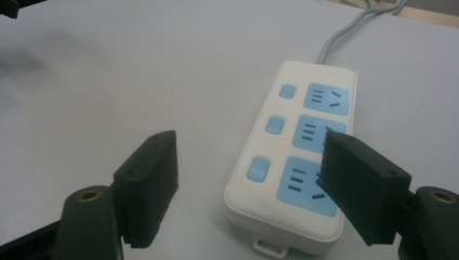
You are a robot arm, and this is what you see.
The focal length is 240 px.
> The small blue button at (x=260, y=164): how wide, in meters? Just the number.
0.011
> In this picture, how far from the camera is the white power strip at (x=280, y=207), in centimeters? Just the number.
13.8
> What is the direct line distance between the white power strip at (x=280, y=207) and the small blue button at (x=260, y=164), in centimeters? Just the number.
3.2
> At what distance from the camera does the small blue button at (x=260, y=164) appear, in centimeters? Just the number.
15.9
